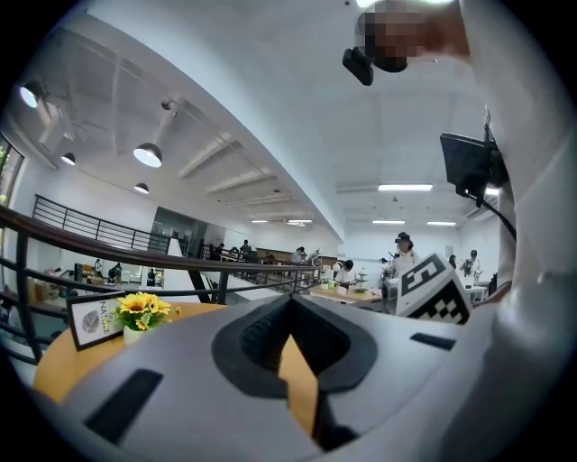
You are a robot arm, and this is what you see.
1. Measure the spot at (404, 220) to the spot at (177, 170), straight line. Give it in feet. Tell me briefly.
I'd say 29.2 feet.
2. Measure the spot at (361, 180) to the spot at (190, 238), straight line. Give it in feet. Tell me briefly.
I'd say 22.0 feet.
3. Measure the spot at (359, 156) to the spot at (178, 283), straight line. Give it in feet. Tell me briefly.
I'd say 18.2 feet.
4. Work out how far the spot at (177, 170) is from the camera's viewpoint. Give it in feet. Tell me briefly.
Somewhere near 12.6 feet.
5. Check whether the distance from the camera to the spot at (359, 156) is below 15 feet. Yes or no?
yes
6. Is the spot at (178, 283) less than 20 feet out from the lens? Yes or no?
yes
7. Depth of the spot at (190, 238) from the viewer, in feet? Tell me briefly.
Its depth is about 16.7 feet.
